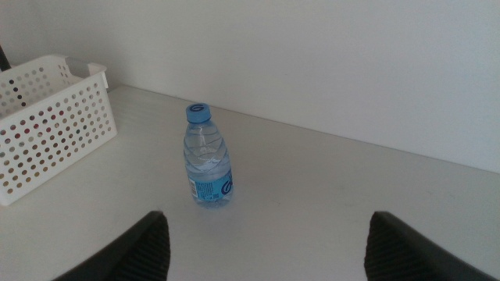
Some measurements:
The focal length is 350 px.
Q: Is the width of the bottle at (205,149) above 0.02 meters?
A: yes
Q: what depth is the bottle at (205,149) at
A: 47.7 centimeters
